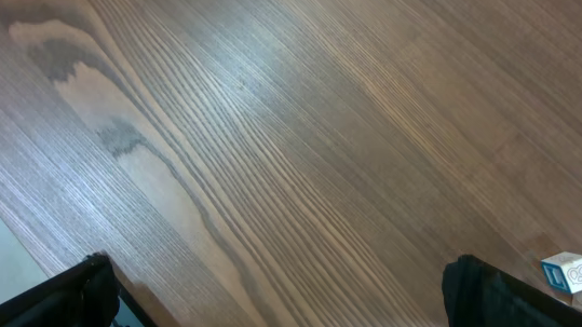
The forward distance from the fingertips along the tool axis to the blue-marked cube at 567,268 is 19.9cm.
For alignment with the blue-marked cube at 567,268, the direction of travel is right.
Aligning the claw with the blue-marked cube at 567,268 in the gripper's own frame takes 29.1cm right and 19.4cm down.
